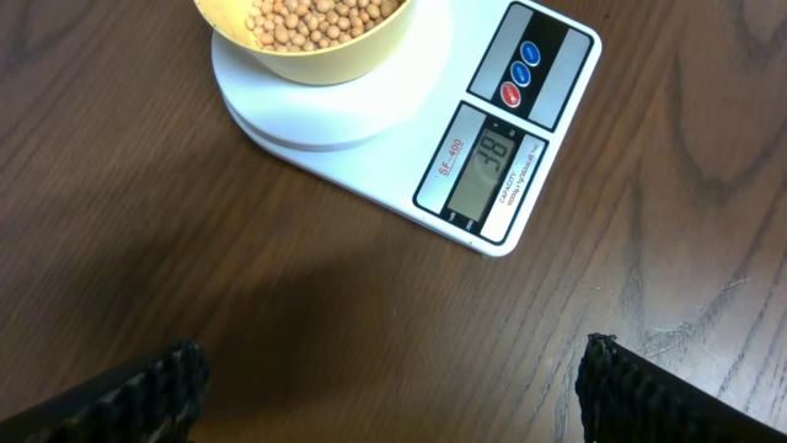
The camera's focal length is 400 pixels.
How far above or below the gripper's pointing line is the pale-yellow bowl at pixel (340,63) in the wrist camera image in centimetres? Leave out the unit. Count up as positive.
=> 5.6
Relative to the gripper, how far over to the left or right is the white scale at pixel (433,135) in centimetres? Leave out the unit. Count right as positive.
=> 2.1
depth from camera for the white scale
[centimetres] Leave out the unit.
=> 22.6
